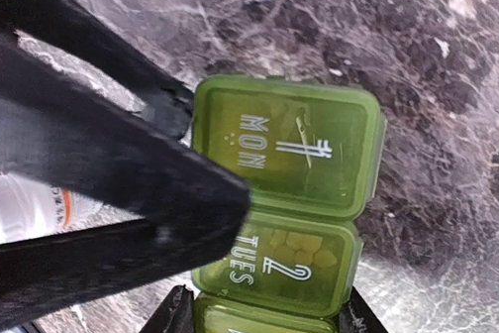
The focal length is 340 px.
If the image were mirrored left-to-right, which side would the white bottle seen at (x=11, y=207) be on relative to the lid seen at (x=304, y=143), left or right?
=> Right.
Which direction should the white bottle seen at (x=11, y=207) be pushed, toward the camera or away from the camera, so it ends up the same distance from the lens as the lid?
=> Toward the camera.
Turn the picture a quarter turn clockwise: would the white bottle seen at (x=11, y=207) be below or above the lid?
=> Above.
